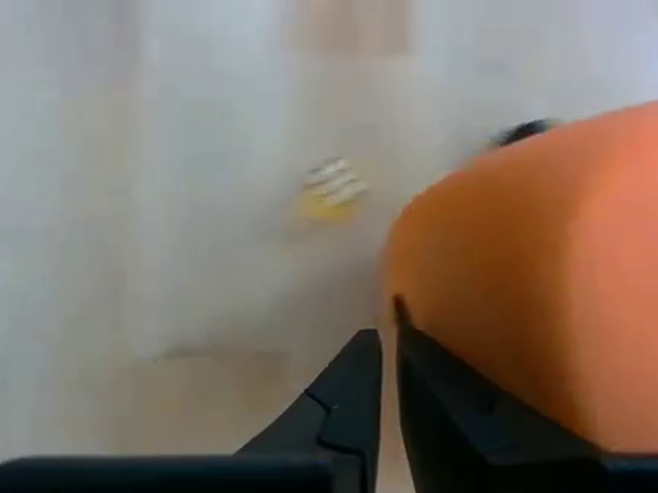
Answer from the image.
For the fingers to line up with the orange-red die near x=628, y=261, the hand should shift 2.7 centimeters right.
In image space, the end effector points at the orange-red die near x=628, y=261 after moving up.
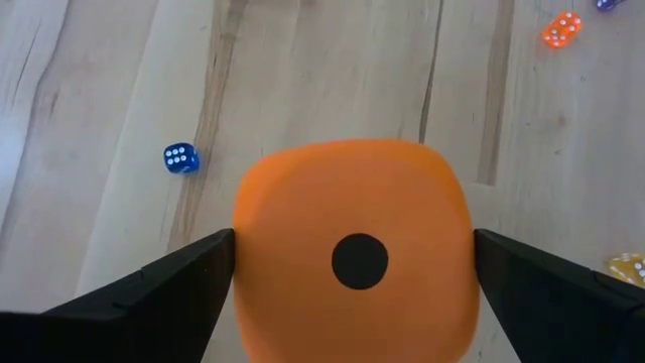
For the fingers to line up with the orange die near x=247, y=251, the hand should shift 3.5 centimeters left.
